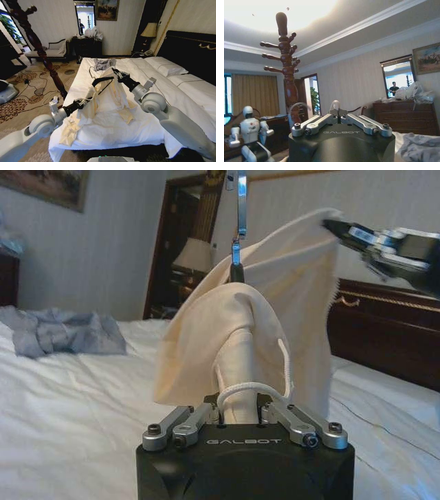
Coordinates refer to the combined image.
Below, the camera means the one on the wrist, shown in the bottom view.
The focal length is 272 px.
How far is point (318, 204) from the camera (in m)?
2.06
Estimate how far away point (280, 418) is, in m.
0.16
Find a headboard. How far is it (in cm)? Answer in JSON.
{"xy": [385, 336], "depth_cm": 169.3}
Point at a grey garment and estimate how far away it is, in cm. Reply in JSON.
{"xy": [62, 331], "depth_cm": 99.4}
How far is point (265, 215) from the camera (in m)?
2.41
